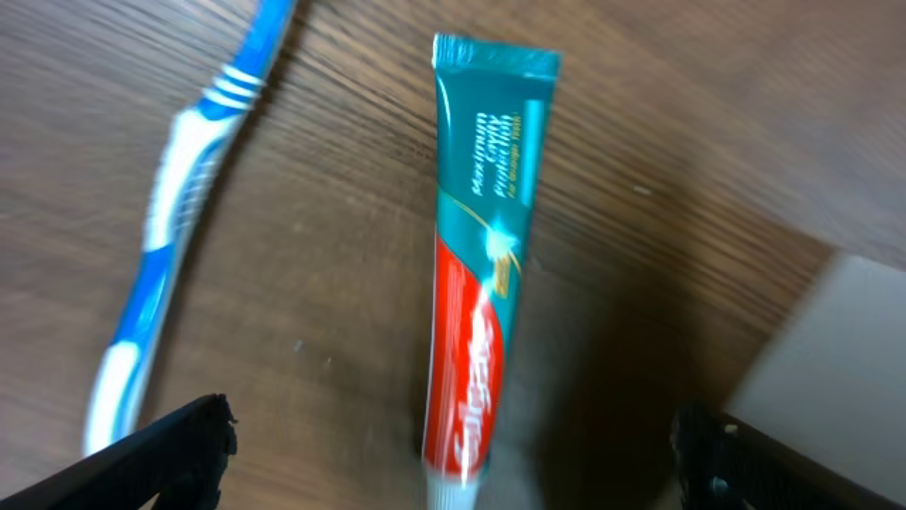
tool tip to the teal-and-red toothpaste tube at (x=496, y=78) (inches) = 3.4
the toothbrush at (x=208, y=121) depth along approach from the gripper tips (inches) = 2.0
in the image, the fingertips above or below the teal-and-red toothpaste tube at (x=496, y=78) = below
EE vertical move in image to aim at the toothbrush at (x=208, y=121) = up
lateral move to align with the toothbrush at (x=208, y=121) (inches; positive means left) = 2.5
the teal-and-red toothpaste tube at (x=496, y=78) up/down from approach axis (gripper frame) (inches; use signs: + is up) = 2.4
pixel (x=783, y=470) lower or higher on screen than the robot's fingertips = lower
